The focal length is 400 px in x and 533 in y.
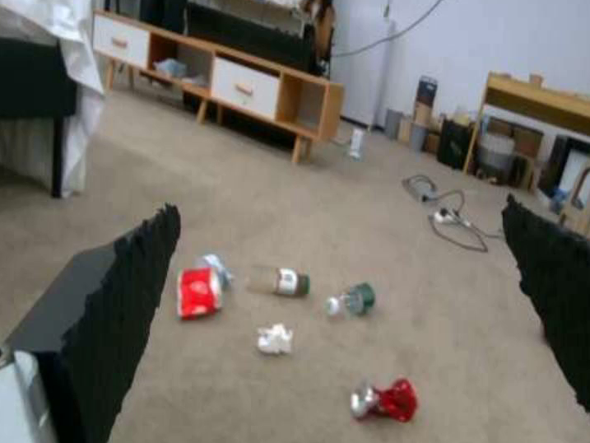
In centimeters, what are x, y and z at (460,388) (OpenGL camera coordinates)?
(38.2, -28.9, -90.1)

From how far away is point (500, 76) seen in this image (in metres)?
3.577

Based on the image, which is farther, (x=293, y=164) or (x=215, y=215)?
(x=293, y=164)

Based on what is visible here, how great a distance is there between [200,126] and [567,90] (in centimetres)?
406.8

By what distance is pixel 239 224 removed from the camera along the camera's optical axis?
138.4 cm

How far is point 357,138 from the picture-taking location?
298.2 centimetres

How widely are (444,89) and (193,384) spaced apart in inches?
183.36

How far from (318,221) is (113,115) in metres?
1.292

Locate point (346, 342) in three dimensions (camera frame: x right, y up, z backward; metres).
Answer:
(0.125, -0.217, -0.946)

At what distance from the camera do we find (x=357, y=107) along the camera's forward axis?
16.526ft

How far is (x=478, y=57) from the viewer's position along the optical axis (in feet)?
14.879

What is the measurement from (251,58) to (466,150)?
2.531 m

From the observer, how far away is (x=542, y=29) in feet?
14.040

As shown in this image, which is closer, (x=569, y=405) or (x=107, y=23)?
(x=569, y=405)

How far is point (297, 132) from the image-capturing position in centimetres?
227.6

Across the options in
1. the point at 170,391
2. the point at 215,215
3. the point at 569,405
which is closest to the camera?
the point at 170,391

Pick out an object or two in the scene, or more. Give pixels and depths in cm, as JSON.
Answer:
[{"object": "can", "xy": [386, 402], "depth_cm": 74.3}]

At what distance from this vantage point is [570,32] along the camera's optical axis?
4198 mm
